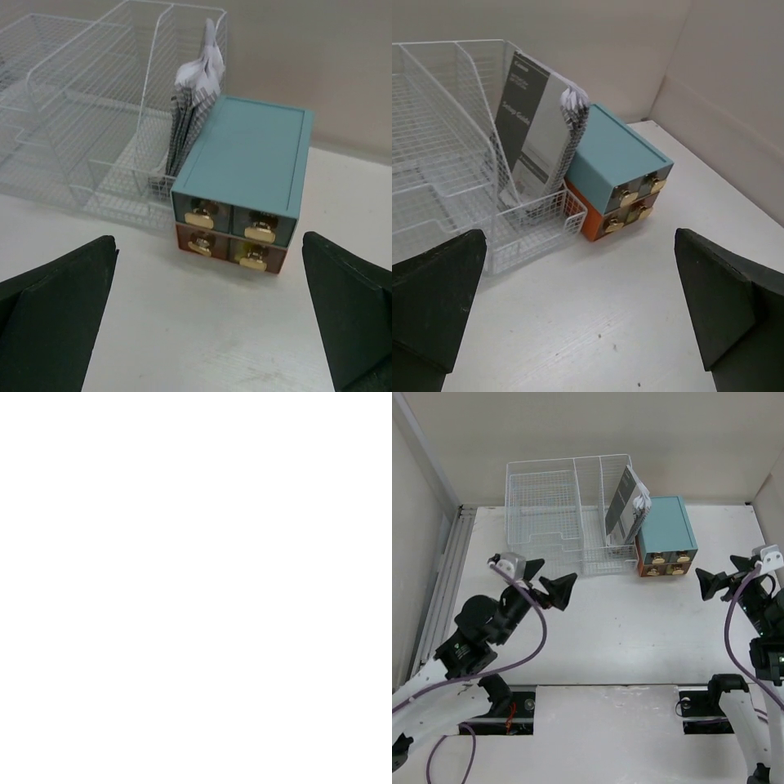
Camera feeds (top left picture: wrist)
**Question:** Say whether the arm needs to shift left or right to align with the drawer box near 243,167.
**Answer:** Right!

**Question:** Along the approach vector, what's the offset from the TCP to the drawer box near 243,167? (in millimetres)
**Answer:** About 233 millimetres, forward only.

